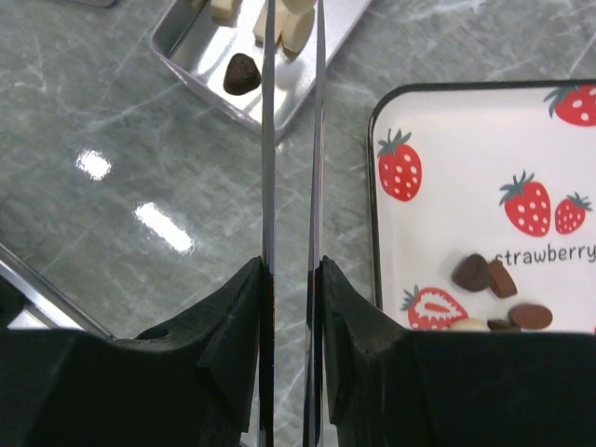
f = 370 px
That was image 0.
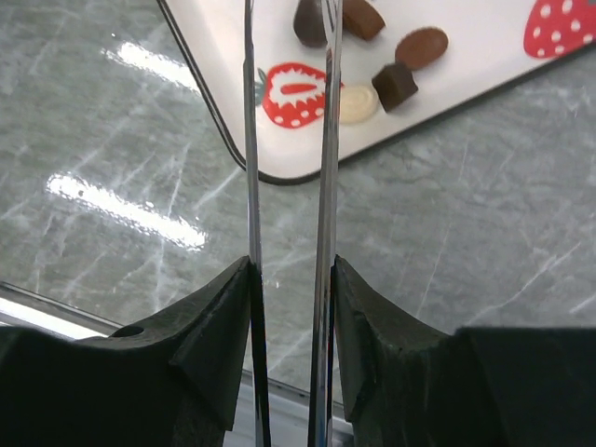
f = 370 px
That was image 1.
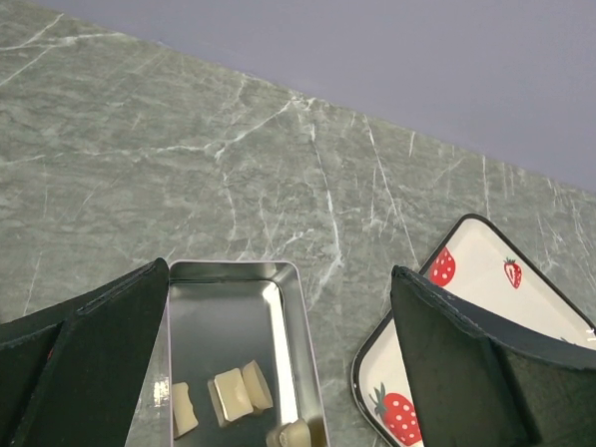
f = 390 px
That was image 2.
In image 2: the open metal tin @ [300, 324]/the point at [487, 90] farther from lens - The point at [487, 90]
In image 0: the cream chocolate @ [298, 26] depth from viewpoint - 299 millimeters
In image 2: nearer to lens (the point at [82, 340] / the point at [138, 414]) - The point at [82, 340]
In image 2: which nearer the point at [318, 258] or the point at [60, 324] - The point at [60, 324]
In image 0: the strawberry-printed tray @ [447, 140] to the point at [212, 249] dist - 234 millimeters
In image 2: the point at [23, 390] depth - 71 millimeters
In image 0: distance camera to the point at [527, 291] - 352 millimeters
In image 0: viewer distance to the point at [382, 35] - 325 millimeters
